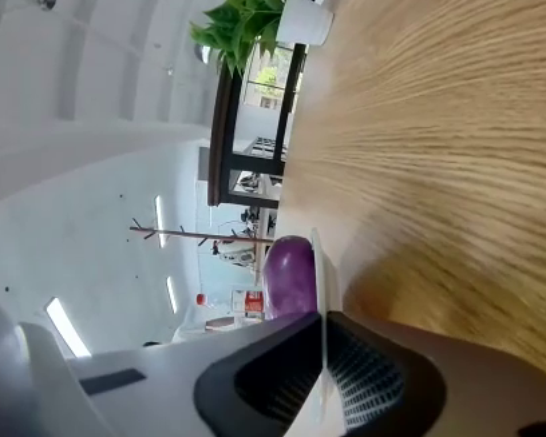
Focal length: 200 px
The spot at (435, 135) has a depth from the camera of 3.1 inches.
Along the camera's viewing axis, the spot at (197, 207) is 220.1 inches out.
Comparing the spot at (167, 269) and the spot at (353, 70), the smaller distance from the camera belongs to the spot at (353, 70).
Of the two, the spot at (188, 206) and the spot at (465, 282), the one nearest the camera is the spot at (465, 282).
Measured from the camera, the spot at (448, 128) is 2.8 inches away.
